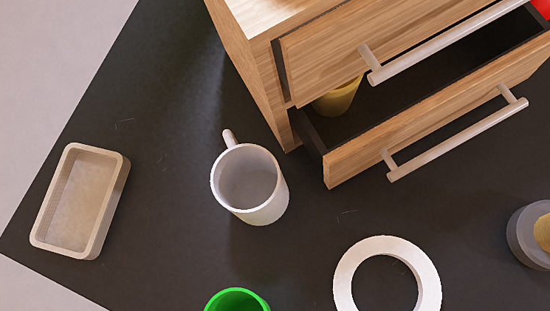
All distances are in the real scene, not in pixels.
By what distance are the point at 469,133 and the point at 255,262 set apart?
0.279 m

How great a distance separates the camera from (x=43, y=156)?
1.384 meters

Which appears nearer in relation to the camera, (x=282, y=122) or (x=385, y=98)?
(x=282, y=122)

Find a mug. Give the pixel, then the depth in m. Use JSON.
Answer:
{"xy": [249, 182], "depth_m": 0.533}

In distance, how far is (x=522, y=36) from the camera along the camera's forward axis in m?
0.475

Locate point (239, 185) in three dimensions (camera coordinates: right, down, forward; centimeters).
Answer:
(-4.4, 3.7, 53.3)

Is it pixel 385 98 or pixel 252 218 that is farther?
pixel 385 98

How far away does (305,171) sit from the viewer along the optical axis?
0.533 meters

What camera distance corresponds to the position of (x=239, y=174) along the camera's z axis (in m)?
0.523

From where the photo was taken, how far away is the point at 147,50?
610 millimetres

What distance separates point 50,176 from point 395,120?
446 millimetres

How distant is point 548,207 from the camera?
0.453 metres

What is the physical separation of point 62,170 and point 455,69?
508mm

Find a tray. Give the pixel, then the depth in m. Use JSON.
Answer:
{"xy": [80, 202], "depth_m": 0.553}

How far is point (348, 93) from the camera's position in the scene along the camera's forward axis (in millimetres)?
455

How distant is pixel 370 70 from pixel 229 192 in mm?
233

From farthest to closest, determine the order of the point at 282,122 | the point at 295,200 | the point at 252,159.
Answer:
the point at 295,200
the point at 252,159
the point at 282,122

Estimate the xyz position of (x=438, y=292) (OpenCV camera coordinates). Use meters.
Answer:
(0.174, 0.146, 0.452)

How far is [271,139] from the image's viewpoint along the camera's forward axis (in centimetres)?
55.0
